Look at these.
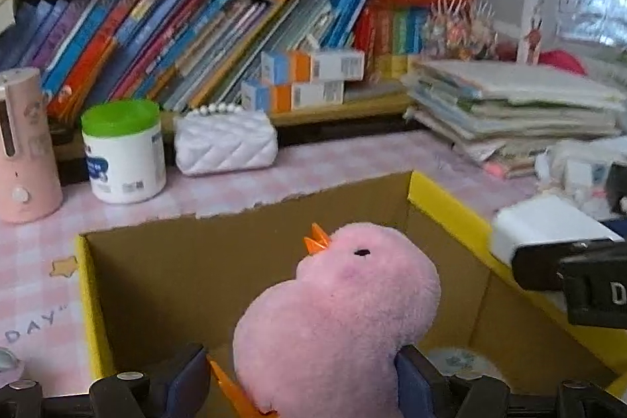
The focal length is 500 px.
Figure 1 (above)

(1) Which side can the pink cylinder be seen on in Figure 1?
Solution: left
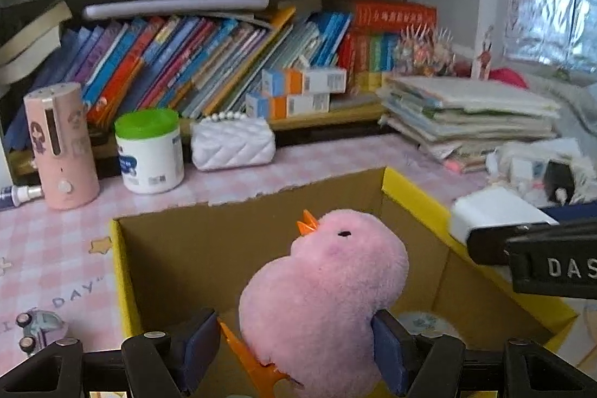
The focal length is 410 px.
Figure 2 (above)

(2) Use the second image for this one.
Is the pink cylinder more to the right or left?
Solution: left
